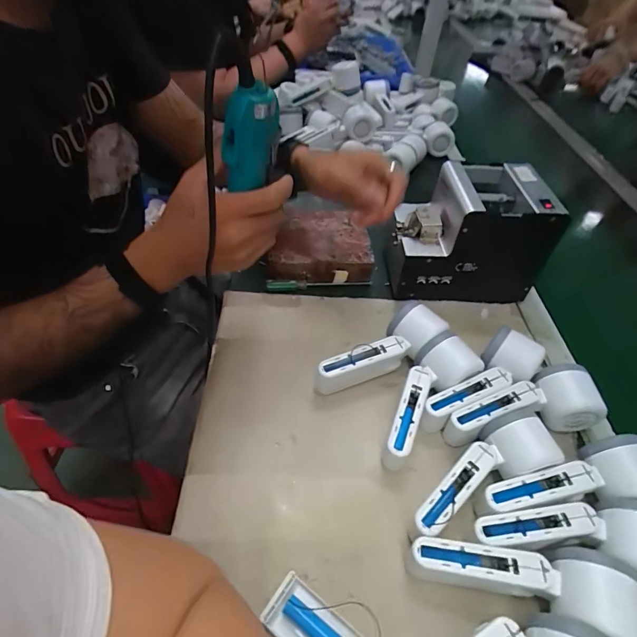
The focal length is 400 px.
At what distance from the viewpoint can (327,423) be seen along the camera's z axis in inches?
16.56

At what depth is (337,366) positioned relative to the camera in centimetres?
42.6

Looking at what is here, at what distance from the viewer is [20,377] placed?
0.388m

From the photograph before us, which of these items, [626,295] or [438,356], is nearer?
[438,356]

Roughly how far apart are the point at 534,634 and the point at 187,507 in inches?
11.14

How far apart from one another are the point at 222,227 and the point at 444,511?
0.314m

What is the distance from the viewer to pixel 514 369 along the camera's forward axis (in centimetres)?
43.5

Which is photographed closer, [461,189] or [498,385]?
[498,385]

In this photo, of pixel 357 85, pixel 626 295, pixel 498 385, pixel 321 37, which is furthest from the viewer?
pixel 626 295

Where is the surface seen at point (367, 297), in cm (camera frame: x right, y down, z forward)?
(6.8, -2.9, 55.2)

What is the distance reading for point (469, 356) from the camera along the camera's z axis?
0.434 m

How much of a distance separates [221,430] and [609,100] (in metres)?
1.343

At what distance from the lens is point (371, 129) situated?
764mm

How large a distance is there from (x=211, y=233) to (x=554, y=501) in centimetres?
38.5

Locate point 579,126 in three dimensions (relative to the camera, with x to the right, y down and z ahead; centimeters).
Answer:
(79.7, -58.7, 122.3)

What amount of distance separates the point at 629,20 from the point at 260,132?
1401 mm

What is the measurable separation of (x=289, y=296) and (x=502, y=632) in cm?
39.9

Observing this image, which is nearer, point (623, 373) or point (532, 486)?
point (532, 486)

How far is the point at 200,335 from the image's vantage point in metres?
0.654

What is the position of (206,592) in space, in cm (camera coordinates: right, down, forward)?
(-6.8, 16.7, 24.3)

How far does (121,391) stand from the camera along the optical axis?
574 millimetres

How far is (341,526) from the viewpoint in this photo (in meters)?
0.352

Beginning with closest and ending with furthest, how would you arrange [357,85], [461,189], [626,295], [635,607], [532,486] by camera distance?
[635,607]
[532,486]
[461,189]
[357,85]
[626,295]
